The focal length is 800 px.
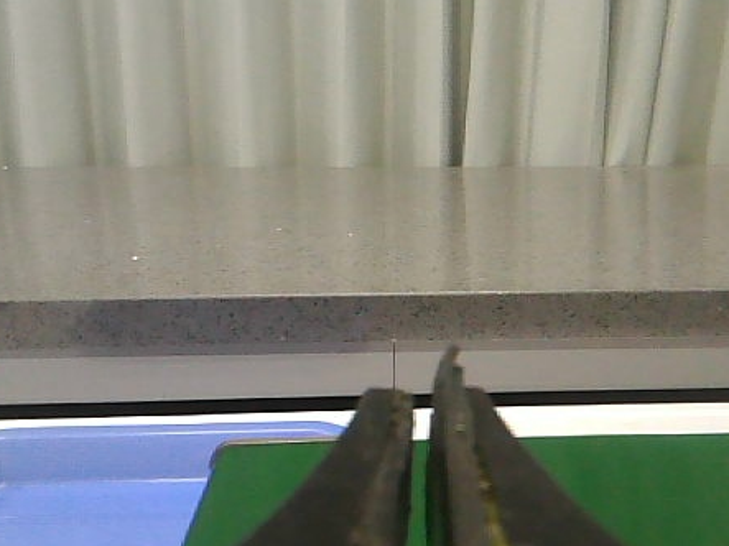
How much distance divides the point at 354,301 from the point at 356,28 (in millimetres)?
662

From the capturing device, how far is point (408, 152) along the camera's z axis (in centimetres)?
122.1

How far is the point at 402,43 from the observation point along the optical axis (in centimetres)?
117.9

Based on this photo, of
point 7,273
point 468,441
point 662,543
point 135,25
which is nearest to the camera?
point 468,441

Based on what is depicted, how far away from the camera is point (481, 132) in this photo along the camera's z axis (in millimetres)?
1209

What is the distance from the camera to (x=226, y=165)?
1241 mm

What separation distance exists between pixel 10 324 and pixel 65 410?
79 mm

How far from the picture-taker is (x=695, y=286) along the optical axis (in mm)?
606

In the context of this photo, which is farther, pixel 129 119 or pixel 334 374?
pixel 129 119

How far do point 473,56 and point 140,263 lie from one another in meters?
0.659

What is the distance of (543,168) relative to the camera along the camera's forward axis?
1196 mm

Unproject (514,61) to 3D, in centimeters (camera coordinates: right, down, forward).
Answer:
(22.4, -31.7, 119.2)

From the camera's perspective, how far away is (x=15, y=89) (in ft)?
3.941

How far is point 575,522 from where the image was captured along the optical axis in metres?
0.079

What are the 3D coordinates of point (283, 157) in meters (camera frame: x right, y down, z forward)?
(-0.123, -0.178, 1.249)

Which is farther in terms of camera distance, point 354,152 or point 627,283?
point 354,152

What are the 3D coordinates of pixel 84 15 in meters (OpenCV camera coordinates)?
(-0.403, -0.374, 1.204)

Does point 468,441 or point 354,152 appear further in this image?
point 354,152

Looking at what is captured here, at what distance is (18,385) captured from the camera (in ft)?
2.114

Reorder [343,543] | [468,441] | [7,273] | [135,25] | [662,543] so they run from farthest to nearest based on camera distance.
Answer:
[135,25]
[7,273]
[662,543]
[468,441]
[343,543]

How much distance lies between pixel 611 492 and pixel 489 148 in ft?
2.920

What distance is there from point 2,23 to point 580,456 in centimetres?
107.8

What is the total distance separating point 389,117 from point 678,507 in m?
0.924
